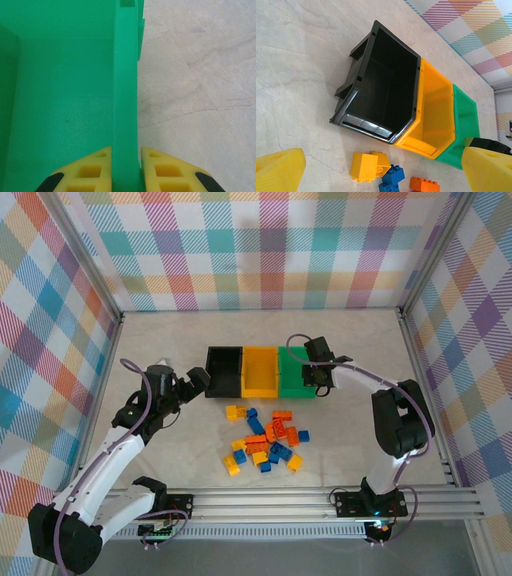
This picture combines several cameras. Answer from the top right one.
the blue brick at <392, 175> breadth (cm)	3
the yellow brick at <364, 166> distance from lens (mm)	250
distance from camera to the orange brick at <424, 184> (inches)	13
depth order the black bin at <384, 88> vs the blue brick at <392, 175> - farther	black bin
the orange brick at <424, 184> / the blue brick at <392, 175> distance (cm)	9
